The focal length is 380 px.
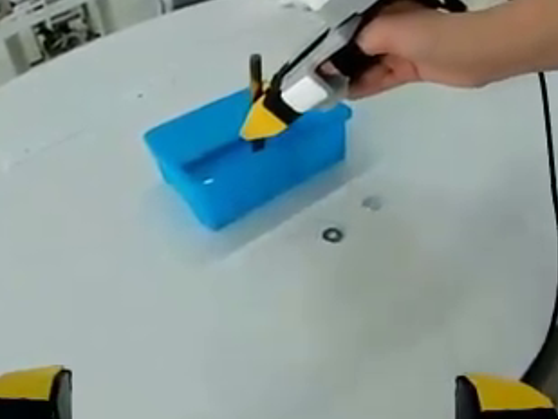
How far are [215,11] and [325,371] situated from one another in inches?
37.06

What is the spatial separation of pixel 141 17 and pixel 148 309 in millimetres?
2516

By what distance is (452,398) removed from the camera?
19.5cm

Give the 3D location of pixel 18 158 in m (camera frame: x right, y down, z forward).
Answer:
(-0.388, -0.072, 0.471)

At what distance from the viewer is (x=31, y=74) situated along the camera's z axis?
0.790m

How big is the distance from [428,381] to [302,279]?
117 millimetres

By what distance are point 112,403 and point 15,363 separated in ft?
0.336

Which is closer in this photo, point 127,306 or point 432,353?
point 432,353

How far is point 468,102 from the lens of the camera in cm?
43.3

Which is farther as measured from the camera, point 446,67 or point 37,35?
point 37,35

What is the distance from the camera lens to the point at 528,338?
8.26 inches

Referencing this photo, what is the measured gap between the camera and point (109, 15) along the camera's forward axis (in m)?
2.174

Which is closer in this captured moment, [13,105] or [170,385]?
[170,385]

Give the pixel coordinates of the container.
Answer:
[226, 165]

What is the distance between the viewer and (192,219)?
13.19 inches

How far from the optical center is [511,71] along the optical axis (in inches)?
8.05

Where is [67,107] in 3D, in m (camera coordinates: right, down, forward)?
(-0.367, -0.174, 0.573)

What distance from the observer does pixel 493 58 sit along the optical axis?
0.658ft
